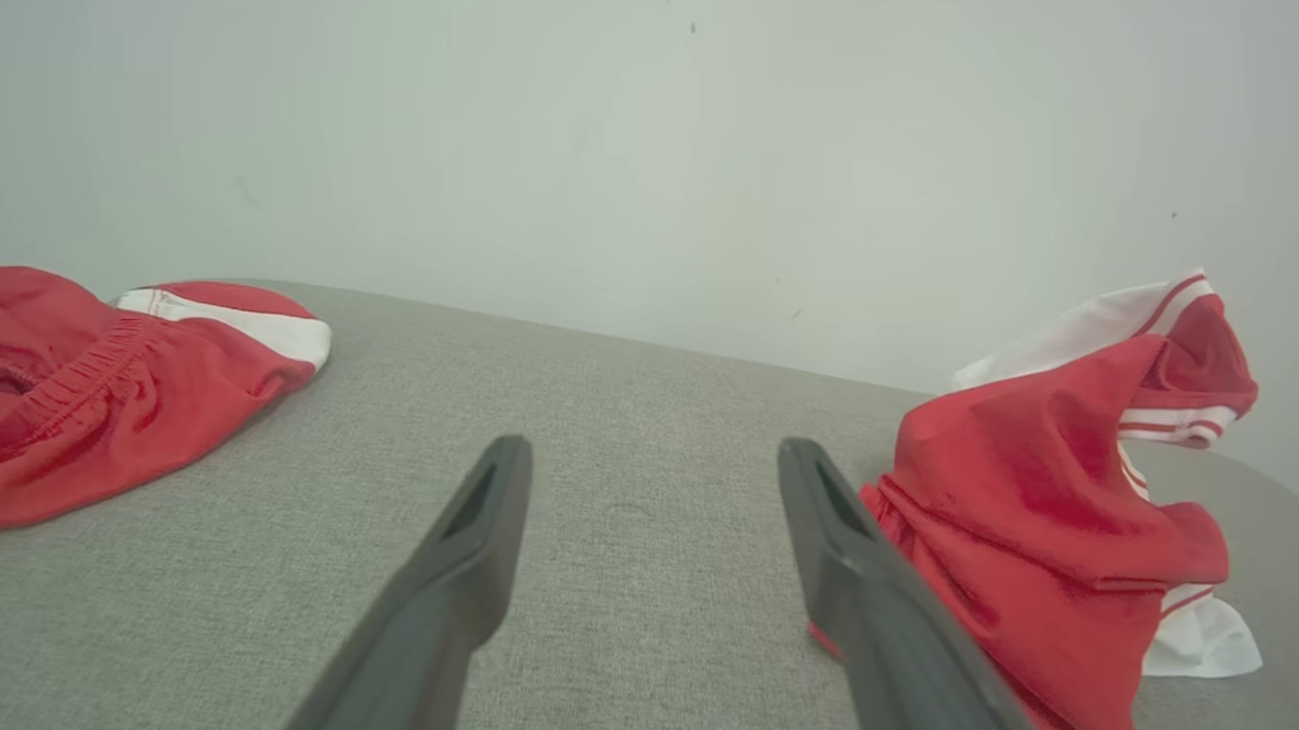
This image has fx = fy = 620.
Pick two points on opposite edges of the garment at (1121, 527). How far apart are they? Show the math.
Physical size: about 19.6 cm
Edges: (1008, 349), (1215, 674)
Apparent size = sqrt((1215 - 1008)^2 + (674 - 349)^2) = 385 px
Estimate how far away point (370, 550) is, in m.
0.254
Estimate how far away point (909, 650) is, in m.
0.069
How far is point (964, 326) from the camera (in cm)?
71.6
